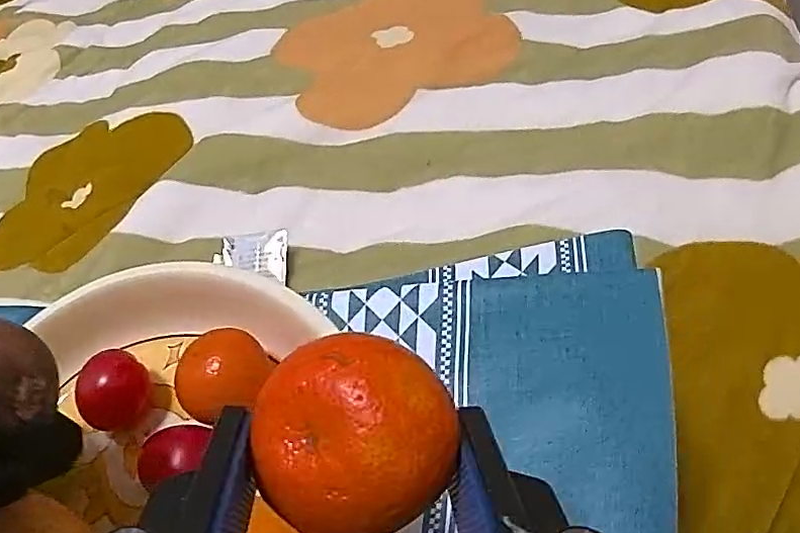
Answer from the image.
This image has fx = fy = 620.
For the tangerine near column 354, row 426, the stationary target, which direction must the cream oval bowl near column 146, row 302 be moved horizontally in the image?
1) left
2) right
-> 2) right
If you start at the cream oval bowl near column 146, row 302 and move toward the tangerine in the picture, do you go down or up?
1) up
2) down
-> 2) down
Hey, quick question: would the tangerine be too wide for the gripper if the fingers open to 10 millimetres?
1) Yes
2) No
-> 1) Yes
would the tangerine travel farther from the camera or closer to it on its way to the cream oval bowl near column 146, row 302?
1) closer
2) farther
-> 2) farther
